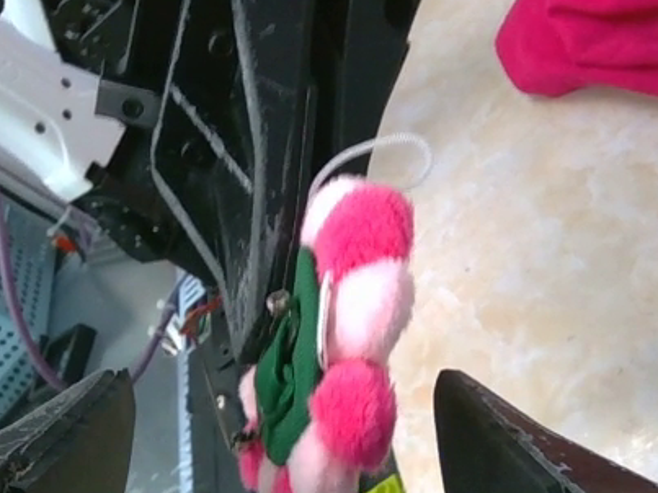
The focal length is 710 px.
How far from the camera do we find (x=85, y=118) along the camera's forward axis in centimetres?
45.1

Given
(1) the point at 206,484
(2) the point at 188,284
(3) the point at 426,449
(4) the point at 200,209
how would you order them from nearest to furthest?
1. (4) the point at 200,209
2. (3) the point at 426,449
3. (1) the point at 206,484
4. (2) the point at 188,284

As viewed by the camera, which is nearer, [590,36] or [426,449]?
[426,449]

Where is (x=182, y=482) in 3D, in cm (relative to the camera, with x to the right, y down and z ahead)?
(-10.1, 16.1, 47.0)

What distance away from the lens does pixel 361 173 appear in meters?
0.152

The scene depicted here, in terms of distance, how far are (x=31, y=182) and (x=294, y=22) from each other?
781mm

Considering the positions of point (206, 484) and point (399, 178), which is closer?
point (206, 484)

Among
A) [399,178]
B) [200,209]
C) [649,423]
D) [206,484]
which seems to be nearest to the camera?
[200,209]

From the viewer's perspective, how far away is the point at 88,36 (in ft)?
0.949

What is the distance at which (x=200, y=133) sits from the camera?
18.4 centimetres

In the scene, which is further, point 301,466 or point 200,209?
point 200,209

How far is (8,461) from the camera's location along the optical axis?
90 millimetres

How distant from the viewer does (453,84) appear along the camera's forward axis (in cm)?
50.1

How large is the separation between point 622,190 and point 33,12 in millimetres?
282

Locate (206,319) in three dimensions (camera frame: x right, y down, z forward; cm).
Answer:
(-9.9, 5.9, 56.6)

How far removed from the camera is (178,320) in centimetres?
59.5

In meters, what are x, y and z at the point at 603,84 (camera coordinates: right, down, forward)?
(0.150, -0.089, 0.399)

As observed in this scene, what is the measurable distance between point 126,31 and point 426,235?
226 mm

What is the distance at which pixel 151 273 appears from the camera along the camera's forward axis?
2.267 feet

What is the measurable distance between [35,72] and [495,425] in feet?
1.347

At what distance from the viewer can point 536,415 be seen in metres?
0.319

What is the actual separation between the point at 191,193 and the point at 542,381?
210 millimetres

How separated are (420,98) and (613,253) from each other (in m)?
0.225
